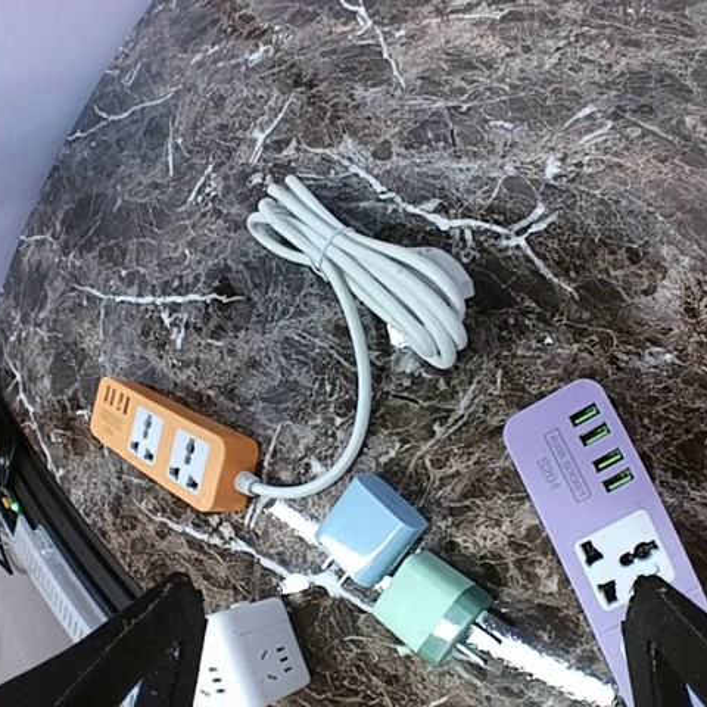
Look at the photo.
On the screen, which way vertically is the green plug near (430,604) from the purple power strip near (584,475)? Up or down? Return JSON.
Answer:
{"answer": "down"}
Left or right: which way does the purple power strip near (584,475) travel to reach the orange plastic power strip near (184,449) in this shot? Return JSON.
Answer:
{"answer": "left"}
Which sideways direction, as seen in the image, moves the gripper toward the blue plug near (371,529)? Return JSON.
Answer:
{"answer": "left"}
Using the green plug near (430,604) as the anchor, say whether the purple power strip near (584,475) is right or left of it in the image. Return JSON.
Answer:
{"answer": "right"}
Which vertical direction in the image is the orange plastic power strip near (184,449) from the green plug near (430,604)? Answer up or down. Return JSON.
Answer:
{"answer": "up"}
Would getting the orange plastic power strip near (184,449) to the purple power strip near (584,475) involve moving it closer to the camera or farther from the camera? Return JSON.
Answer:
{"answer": "closer"}
